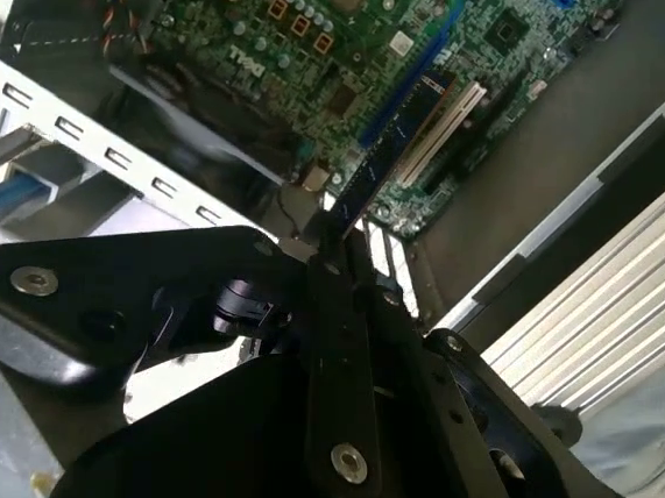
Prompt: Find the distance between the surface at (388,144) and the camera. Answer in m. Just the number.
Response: 0.147

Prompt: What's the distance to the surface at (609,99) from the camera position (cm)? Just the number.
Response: 26.2

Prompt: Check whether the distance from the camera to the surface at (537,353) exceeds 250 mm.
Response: yes

